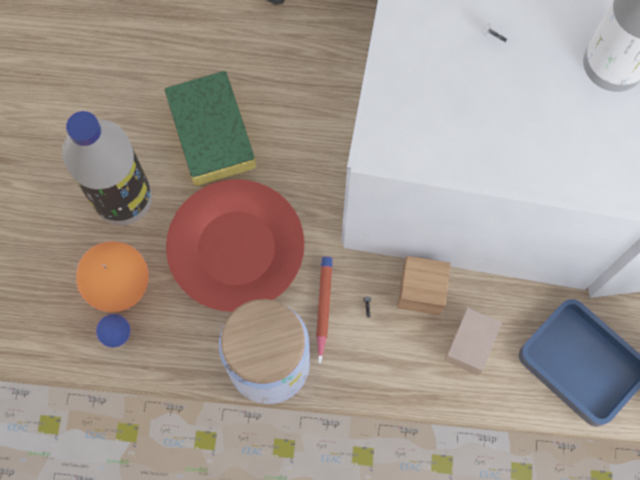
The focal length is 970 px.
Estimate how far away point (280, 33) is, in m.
1.141
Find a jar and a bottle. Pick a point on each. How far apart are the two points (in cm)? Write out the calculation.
Jar: at (265, 351), depth ~ 89.9 cm
Bottle: at (106, 168), depth ~ 93.3 cm
Offset across the image ~ 23.1 cm
Depth offset = 93.3 - 89.9 = 3.4 cm
Straight-line distance = sqrt(offset across the image**2 + depth offset**2) = sqrt(23.1**2 + 3.4**2) = 23.3 cm
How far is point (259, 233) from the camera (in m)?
1.063
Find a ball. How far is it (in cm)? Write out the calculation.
Position in the image: (113, 330)
Opposite edges: (101, 319), (125, 342)
Span in the image = sqrt((125 - 101)**2 + (342 - 319)**2) = 33 px
Actual span ~ 3.4 cm
Distance from the camera = focal length * actual span / span in the image = 970 * 3.4 / 33 = 99.9 cm
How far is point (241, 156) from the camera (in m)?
1.060
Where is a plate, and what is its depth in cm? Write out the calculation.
Position in the image: (234, 244)
Opposite edges: (168, 263), (300, 224)
Span in the image = sqrt((300 - 168)**2 + (263 - 224)**2) = 138 px
Actual span ~ 14.8 cm
Distance from the camera = focal length * actual span / span in the image = 970 * 14.8 / 138 = 104.0 cm
